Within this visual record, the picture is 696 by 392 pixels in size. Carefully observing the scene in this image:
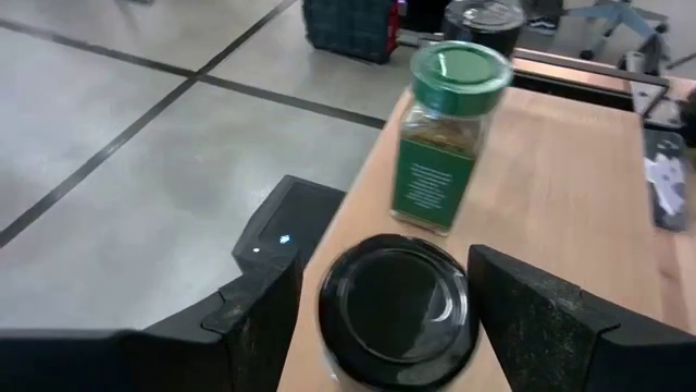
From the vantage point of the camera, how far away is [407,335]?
3.40 inches

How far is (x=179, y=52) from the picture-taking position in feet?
6.500

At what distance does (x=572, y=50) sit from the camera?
194.3cm

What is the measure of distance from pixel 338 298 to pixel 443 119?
0.110 metres

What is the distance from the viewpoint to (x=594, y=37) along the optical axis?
2.029 m

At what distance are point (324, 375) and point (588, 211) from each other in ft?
0.648

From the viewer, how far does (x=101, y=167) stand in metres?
1.431

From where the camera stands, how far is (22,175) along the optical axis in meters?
1.418

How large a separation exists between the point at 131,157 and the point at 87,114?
43.8 cm

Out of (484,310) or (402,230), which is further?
(402,230)

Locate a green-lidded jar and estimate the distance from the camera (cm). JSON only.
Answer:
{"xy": [445, 137], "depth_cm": 17.3}

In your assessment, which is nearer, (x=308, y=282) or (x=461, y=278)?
(x=461, y=278)

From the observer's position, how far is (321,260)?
20.8 centimetres

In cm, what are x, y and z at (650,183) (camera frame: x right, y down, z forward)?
(36.7, -2.0, 42.6)

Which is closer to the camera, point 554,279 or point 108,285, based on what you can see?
point 554,279

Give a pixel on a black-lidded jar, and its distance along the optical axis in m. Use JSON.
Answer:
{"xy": [397, 310], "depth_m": 0.090}

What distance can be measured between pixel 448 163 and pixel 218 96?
176.0 cm

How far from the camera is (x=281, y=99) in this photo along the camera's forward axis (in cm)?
170.7

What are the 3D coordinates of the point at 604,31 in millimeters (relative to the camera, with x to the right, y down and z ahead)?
(1483, -984, 2037)
